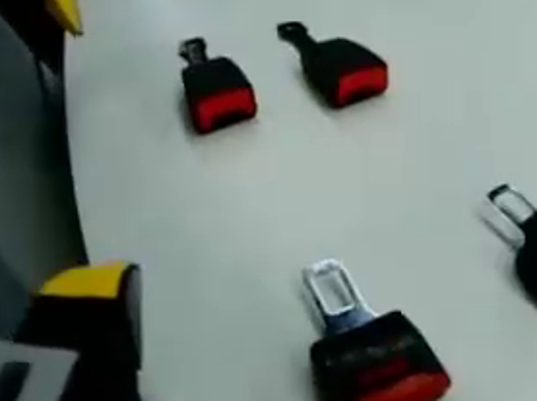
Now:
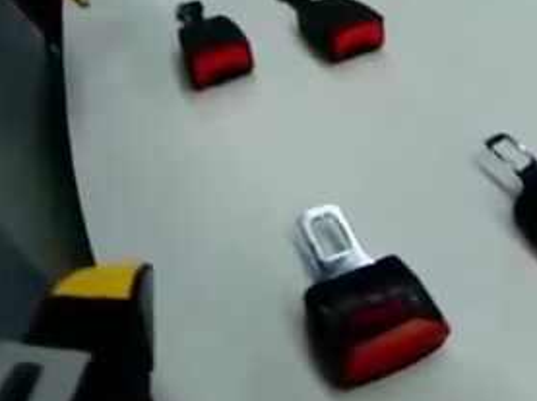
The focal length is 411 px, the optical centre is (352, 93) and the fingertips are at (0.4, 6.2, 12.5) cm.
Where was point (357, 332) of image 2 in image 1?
[362, 384]
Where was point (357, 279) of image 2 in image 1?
[362, 334]
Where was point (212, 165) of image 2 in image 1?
[216, 214]
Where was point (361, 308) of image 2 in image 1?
[366, 362]
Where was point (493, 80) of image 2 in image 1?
[495, 127]
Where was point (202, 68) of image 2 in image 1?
[205, 112]
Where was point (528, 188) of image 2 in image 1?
[529, 241]
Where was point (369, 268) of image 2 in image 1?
[374, 323]
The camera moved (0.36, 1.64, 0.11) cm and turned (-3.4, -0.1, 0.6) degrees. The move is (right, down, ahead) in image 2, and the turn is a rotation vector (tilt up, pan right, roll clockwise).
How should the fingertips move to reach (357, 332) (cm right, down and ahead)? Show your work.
In image 1: (362, 384)
Lens distortion: too large to triangulate
Depth ≈ 13.3 cm
Right of the camera ≈ 0.2 cm
Down from the camera ≈ 8.8 cm
From the fingertips = (right, down, depth) − fingertips = (0.2, 8.8, 13.3) − (0.4, 6.2, 12.5) = (-0.2, 2.6, 0.8) cm
If I closed now, would that point be between the fingertips? no
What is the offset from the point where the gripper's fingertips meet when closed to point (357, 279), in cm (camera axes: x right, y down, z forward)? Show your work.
In image 1: (362, 334)
Lens distortion: too large to triangulate
Depth ≈ 15.3 cm
Right of the camera ≈ 0.2 cm
Down from the camera ≈ 7.5 cm
From the fingertips = (right, down, depth) − fingertips = (0.2, 7.5, 15.3) − (0.4, 6.2, 12.5) = (-0.2, 1.3, 2.8) cm
If I closed now, would that point be between the fingertips? no
